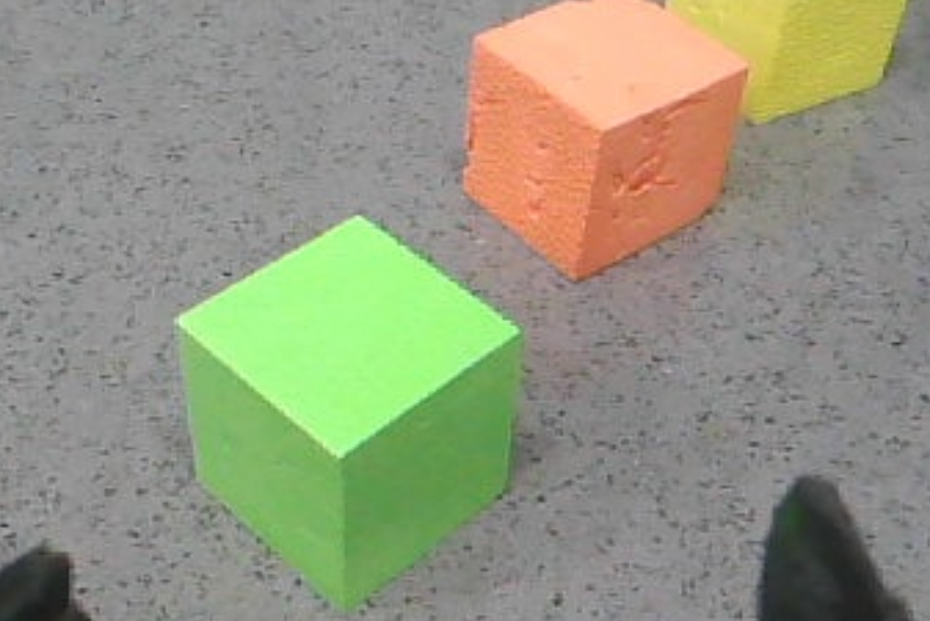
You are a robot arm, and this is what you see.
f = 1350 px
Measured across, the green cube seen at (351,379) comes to 3 inches.
